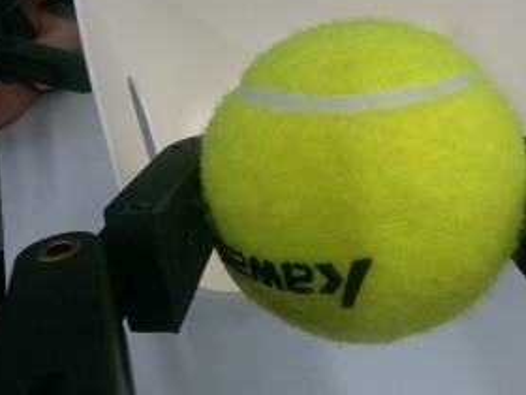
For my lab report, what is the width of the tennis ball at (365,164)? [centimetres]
I'd estimate 6.0 cm.
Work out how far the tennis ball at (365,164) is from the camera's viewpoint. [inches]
Looks like 2.5 in.
